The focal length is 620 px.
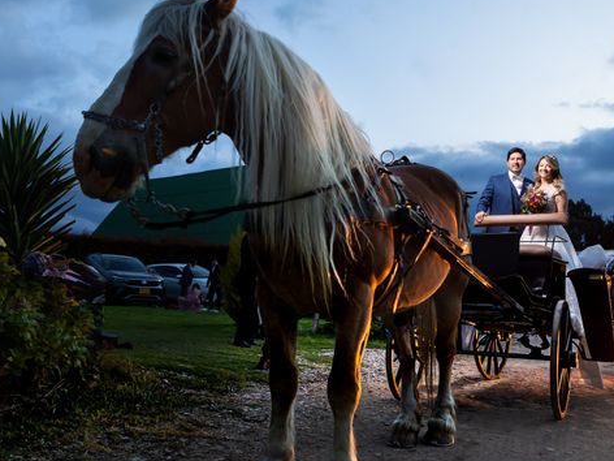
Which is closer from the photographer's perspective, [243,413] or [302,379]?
[243,413]

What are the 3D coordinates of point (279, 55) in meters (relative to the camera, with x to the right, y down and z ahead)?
(-0.14, -0.86, 3.04)

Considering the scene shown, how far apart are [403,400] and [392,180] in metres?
1.86

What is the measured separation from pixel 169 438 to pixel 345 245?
211 centimetres

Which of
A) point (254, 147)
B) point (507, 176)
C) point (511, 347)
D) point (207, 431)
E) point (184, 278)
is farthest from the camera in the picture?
point (184, 278)

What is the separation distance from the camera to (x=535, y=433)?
482 cm

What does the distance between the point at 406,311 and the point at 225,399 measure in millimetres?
1837

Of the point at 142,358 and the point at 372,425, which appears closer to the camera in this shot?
the point at 372,425

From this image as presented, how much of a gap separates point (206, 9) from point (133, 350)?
5.19 meters

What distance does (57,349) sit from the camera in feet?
14.9

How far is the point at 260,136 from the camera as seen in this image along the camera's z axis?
9.81ft

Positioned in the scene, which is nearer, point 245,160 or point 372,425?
point 245,160

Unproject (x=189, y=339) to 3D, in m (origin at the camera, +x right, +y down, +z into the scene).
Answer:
(-1.82, 1.69, 9.68)

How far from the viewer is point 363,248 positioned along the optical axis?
125 inches

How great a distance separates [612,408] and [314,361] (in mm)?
3716

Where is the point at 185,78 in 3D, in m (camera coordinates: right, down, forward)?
(-0.56, -0.70, 2.84)

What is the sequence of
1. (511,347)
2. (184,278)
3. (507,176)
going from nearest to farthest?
(507,176)
(511,347)
(184,278)

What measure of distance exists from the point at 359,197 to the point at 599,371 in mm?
5160

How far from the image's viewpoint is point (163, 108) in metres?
2.81

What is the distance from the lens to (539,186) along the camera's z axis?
6138 millimetres

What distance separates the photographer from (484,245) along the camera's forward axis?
5.64 metres

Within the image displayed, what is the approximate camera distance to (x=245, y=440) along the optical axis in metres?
4.39
